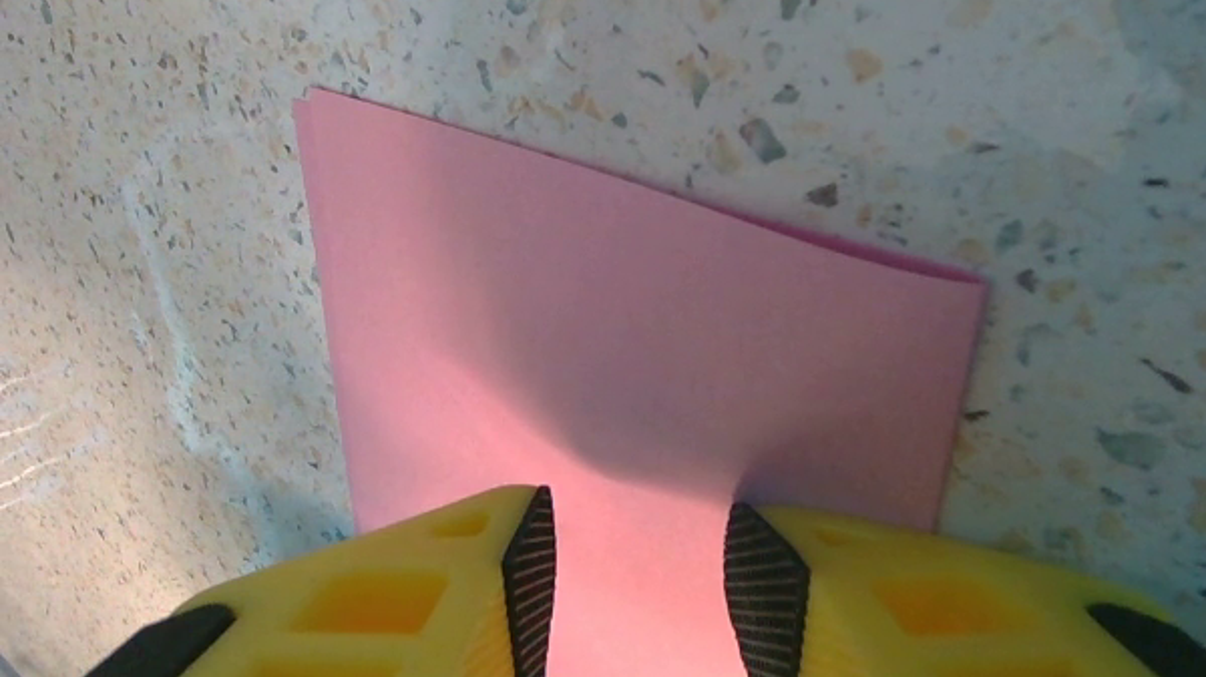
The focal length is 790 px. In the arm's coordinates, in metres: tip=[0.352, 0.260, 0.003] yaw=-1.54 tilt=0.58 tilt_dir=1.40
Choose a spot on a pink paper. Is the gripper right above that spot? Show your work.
Pink paper: pixel (599, 338)
Where the gripper would land: (673, 506)
Error right in the picture: about -0.010 m
Error up in the picture: about 0.020 m
Picture right, in the arm's axes = (cos(yaw), sin(yaw)) = (cos(-1.54), sin(-1.54)) = (0.031, -1.000)
Picture up, in the arm's axes = (-sin(yaw), cos(yaw)) = (1.000, 0.031)
Move = error right * picture right + error up * picture up = -0.010 * (0.031, -1.000) + 0.020 * (1.000, 0.031) = (0.020, 0.011) m
Target = tip + move = (0.352, 0.260) + (0.020, 0.011) = (0.372, 0.271) m
Length of the move = sqrt(0.020^2 + 0.011^2) = 0.023 m
Lined up (within 0.02 m)? 0.023 >= 0.02, so no
